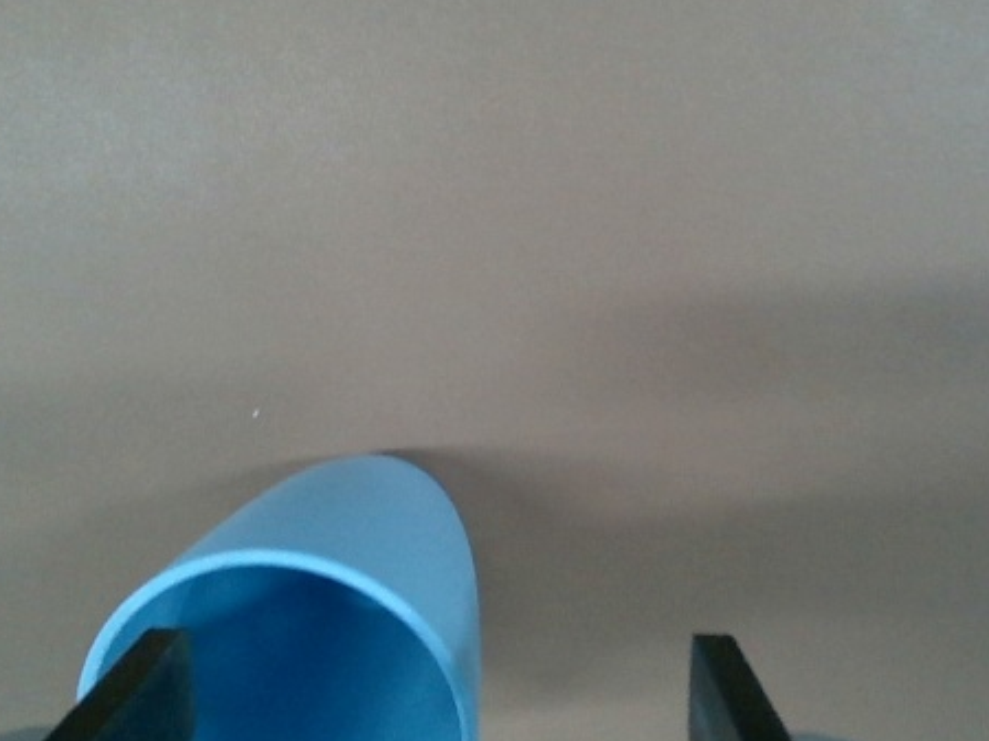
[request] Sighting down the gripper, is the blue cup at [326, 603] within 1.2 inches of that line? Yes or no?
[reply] No
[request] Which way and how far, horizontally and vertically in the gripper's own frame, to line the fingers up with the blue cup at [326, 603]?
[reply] 1.7 inches to the left, then 1.3 inches down
